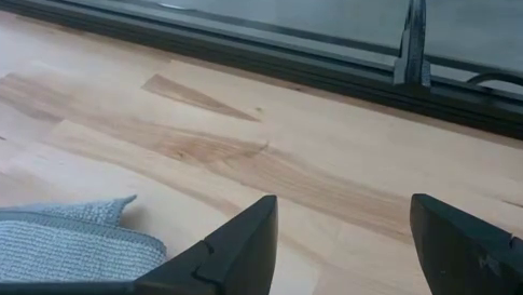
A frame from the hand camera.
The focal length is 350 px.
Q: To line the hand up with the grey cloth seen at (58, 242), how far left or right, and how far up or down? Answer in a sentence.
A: Correction is 12.7 centimetres left and 4.3 centimetres down.
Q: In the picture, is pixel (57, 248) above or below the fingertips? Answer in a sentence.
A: In the picture, pixel (57, 248) is below the fingertips.
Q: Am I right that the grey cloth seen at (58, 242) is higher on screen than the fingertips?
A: No.
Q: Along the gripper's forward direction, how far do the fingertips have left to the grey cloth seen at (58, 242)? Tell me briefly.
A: 3.9 centimetres ahead.
